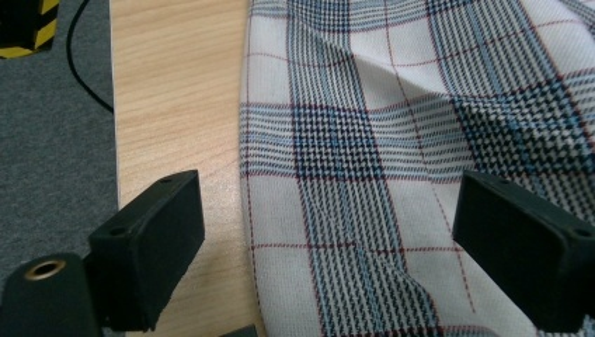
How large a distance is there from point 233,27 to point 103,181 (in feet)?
2.738

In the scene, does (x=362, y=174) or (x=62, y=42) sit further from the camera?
(x=62, y=42)

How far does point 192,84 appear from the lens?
0.144 meters

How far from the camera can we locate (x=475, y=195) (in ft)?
0.270

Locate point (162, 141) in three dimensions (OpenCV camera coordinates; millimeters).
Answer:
(-58, -12, 129)

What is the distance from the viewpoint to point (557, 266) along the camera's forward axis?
6.0 centimetres

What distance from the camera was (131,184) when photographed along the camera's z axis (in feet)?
0.393

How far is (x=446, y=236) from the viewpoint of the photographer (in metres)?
0.116

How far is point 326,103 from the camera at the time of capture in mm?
144

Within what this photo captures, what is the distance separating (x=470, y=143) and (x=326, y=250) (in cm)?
7.7

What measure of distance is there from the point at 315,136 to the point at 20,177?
102.2 centimetres

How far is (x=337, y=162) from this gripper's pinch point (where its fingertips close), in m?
0.019

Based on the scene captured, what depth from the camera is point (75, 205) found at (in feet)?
2.597

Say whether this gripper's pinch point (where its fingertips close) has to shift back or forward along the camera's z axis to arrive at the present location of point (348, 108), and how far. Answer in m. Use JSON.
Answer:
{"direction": "forward", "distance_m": 0.029}

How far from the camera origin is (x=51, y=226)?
76.3 cm

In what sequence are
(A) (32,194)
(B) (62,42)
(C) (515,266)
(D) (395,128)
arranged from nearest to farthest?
(C) (515,266), (D) (395,128), (A) (32,194), (B) (62,42)

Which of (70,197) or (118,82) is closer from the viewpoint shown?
(118,82)

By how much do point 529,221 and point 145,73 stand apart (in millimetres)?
158

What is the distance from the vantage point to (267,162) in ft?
0.420

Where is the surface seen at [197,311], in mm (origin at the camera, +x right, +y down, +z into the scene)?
(-34, 47, 101)

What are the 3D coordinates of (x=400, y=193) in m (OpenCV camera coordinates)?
(0.042, 0.010, 0.124)

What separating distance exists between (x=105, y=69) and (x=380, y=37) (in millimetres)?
1114

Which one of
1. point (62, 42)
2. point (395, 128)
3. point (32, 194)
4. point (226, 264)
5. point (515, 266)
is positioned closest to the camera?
point (515, 266)

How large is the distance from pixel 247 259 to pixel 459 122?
0.104m

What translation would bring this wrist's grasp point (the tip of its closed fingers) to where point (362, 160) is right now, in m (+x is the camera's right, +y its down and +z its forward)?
(0.018, -0.011, 0.016)

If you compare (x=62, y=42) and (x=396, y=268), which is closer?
(x=396, y=268)

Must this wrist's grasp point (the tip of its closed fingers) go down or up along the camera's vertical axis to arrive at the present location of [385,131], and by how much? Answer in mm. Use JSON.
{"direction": "up", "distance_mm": 24}
